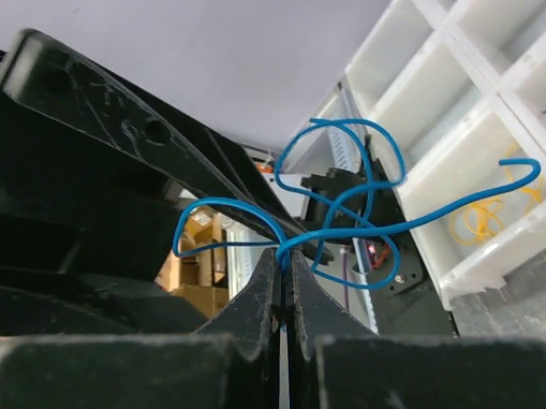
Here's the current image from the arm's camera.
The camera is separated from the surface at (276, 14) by 638 mm.
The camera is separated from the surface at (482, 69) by 388 mm.
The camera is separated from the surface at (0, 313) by 142 mm.
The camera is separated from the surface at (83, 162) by 156 mm.
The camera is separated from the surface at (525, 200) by 404 mm.
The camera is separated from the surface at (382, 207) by 535 mm.
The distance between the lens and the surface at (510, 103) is 355 mm.
